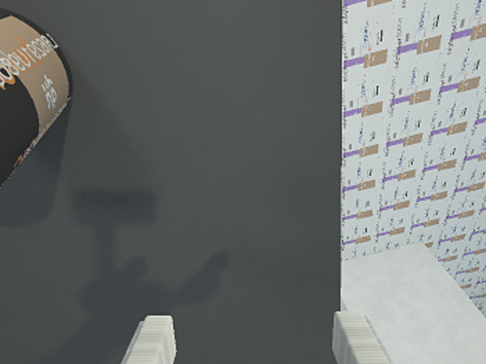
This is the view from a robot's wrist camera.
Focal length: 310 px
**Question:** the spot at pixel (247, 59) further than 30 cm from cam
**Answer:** No.

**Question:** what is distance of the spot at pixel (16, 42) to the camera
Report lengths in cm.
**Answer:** ~14.8 cm.

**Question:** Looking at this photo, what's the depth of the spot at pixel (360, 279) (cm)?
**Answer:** ~171.8 cm.

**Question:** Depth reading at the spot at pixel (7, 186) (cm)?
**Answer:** ~23.4 cm.

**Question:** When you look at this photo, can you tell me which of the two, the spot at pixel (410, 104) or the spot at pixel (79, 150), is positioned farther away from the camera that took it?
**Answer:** The spot at pixel (410, 104).

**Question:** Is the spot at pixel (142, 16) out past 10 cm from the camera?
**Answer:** Yes.

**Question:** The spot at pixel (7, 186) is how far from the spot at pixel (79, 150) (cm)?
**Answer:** ~6.7 cm.

